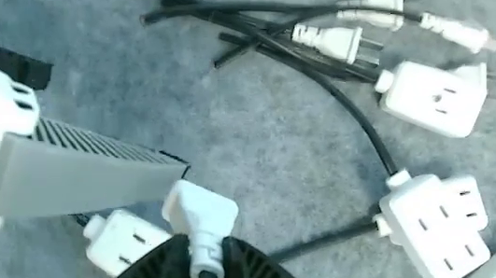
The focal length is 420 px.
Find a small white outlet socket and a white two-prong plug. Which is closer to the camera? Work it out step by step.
Small white outlet socket: pixel (125, 242), depth ≈ 20.0 cm
White two-prong plug: pixel (200, 219), depth ≈ 13.5 cm
Comparison: 13.5 < 20.0
Closer: white two-prong plug
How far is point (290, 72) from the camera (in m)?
0.249
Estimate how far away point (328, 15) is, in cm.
25.8
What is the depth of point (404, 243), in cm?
21.9
